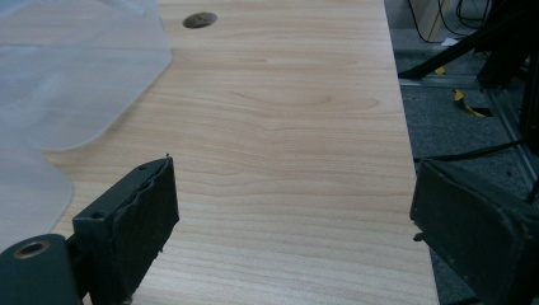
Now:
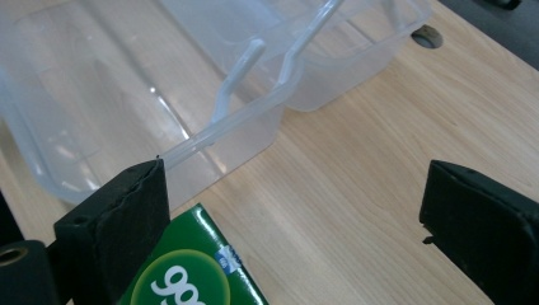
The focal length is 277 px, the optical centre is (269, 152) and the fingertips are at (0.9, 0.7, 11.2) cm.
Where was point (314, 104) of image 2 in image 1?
[95, 131]
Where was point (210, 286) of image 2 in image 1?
out of view
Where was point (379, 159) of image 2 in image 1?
[208, 132]
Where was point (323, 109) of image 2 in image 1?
[121, 129]
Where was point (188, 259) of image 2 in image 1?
out of view
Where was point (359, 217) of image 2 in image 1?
[216, 201]
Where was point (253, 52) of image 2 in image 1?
out of view
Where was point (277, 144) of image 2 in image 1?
[80, 197]
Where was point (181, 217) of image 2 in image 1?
out of view
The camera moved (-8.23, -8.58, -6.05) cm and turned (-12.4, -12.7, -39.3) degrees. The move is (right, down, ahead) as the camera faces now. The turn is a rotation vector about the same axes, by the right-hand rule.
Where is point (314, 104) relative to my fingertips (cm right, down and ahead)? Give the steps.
Same point in image 1: (95, 131)
Lens distortion: small
With the camera's turn undone = (95, 131) rotated by (12.4, 12.7, 39.3) degrees = (227, -8)
Shift in y = -8 − 104 = -112 px
Pixels from centre = -8 − 152 = -160 px
Depth = (focal length × move down − pixels from centre × move ahead) / shift = (277 × (-8.58) − (-160) × (-6.05)) / (-112) = (-2376.66 − 968) / (-112) = -3344.66 / (-112) = 29.9 cm
Right of the camera = (x − centre x) × depth / focal length = (314 − 269) × 29.9 / 277 = 4.9 cm
Down from the camera = (y − centre y) × depth / focal length = (104 − 152) × 29.9 / 277 = -5.2 cm
Offset = (right, down, depth) − fingertips = (4.9, -5.2, 29.9) − (0.9, 0.7, 11.2) = (4.0, -5.9, 18.7) cm
Would the fingertips close on that exact spot? no
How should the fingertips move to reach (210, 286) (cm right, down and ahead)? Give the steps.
Same point in image 1: out of view, so can't triangulate
Estimated depth ≈ 15.7 cm
Right of the camera = (x − centre x) × depth / focal length = (210 − 269) × 15.7 / 277 = -3.3 cm
Down from the camera = (y − centre y) × depth / focal length = (286 − 152) × 15.7 / 277 = 7.6 cm
Offset = (right, down, depth) − fingertips = (-3.3, 7.6, 15.7) − (0.9, 0.7, 11.2) = (-4.2, 6.9, 4.5) cm
Would the fingertips close on that exact spot? no
